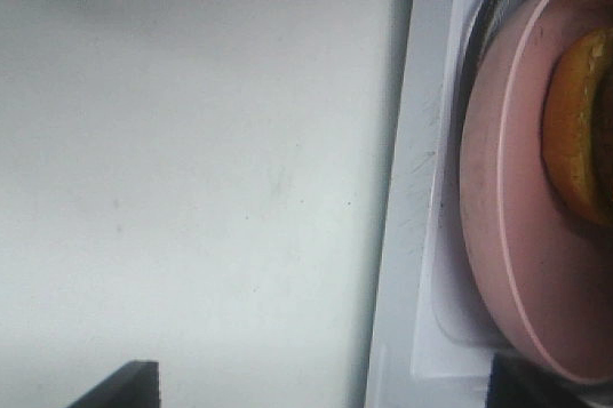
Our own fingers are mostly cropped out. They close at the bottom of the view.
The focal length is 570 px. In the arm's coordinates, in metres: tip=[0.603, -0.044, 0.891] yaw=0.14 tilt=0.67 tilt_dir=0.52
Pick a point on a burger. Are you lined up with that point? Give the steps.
Burger: at (611, 127)
Spot straight below the gripper: (113, 293)
Error right in the image ≈ 0.211 m
Error up in the image ≈ 0.072 m
Image right, in the arm's axes = (cos(yaw), sin(yaw)) = (cos(0.14), sin(0.14)) = (0.990, 0.140)
Image up, in the arm's axes = (-sin(yaw), cos(yaw)) = (-0.140, 0.990)
Move = error right · image right + error up · image up = 0.211 · (0.990, 0.140) + 0.072 · (-0.140, 0.990) = (0.199, 0.101) m
Goal = tip + move = (0.603, -0.044) + (0.199, 0.101) = (0.802, 0.057) m
Distance to move = √(0.199² + 0.101²) = 0.223 m
Lined up (within 0.02 m)? 0.223 ≥ 0.02, so no
